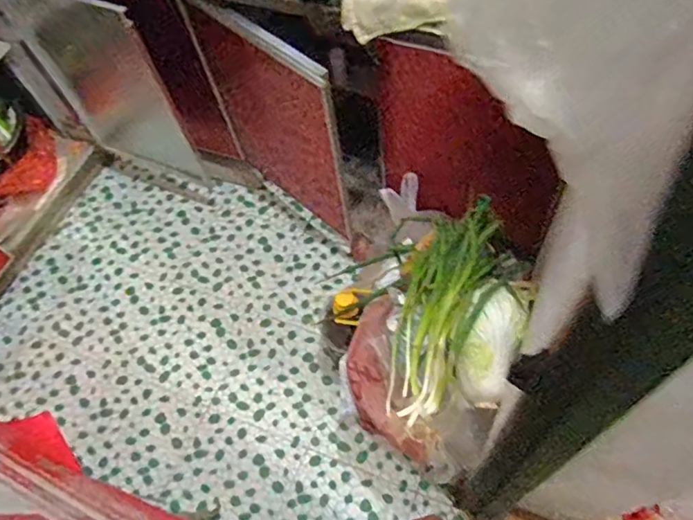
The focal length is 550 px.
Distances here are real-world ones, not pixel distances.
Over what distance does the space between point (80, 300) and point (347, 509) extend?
1.03m

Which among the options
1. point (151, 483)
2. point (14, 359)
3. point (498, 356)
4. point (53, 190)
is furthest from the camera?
point (53, 190)

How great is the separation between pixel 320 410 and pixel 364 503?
251 millimetres

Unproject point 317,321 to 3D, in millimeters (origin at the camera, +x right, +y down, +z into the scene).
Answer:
(-78, 173, 1523)

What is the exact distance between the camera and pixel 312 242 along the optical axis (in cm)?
168.3

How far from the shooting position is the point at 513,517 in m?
1.27

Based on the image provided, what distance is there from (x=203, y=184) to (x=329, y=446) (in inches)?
37.54

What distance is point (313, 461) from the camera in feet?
4.50

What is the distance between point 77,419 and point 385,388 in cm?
97.4

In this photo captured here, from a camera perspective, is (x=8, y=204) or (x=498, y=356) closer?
(x=498, y=356)

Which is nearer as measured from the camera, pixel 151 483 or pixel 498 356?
pixel 498 356

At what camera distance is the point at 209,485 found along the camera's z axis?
4.597 ft

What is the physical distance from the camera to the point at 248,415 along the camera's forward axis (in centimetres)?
148.2

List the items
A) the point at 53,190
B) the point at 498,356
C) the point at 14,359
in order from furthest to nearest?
the point at 53,190
the point at 14,359
the point at 498,356

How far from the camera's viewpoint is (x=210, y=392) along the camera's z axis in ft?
5.02

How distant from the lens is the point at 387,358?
1023 mm

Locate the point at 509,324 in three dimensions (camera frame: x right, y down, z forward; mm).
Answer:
(293, 116, 959)

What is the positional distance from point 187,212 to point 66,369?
576mm

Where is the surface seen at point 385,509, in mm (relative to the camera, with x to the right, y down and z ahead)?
(96, 600, 1286)

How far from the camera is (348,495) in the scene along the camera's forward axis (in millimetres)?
1319

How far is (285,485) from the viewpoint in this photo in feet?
4.54

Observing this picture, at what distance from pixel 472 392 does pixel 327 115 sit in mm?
883

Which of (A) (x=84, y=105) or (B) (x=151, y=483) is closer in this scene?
(B) (x=151, y=483)
